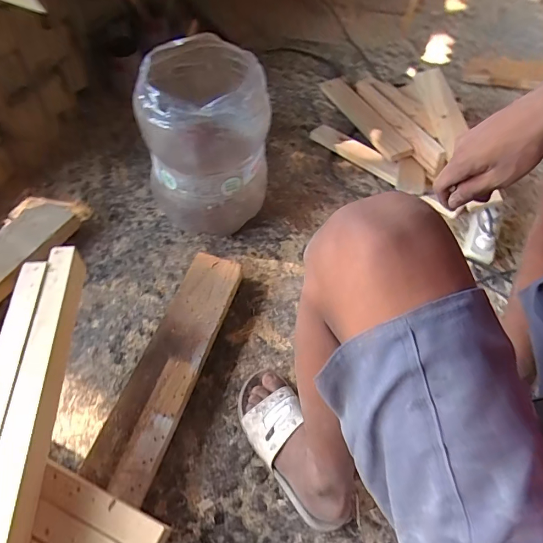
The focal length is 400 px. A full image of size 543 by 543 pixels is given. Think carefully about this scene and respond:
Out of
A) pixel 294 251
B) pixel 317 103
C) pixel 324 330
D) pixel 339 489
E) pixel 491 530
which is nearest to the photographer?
pixel 491 530

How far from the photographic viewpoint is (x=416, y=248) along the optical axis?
0.902 ft

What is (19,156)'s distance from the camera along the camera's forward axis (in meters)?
0.978

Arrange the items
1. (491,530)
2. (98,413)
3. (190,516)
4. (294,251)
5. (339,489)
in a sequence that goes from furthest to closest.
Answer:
(294,251) > (98,413) > (190,516) > (339,489) > (491,530)

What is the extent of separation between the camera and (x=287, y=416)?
2.033 feet

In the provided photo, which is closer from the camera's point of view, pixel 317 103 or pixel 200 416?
pixel 200 416

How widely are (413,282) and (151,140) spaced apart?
1.959 ft

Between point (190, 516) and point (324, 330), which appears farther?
point (190, 516)

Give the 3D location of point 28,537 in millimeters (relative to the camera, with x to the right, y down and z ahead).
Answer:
(-298, 325, 488)

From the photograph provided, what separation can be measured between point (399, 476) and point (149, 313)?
598 millimetres

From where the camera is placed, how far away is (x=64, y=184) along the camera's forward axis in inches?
37.77

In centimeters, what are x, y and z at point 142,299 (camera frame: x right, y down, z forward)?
(-25.9, 5.6, 79.8)

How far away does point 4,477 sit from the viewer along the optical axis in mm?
511

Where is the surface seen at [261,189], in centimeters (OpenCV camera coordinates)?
(-2.2, -18.2, 88.3)

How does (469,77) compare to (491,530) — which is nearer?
(491,530)

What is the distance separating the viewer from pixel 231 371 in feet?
2.391

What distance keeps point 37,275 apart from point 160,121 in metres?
0.315

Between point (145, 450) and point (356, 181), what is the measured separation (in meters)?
0.815

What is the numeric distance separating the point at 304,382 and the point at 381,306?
152 mm

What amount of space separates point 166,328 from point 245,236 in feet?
1.005

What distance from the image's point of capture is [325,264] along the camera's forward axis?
1.021ft

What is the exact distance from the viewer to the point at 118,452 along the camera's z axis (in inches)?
23.12

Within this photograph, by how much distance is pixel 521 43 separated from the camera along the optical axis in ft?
5.270
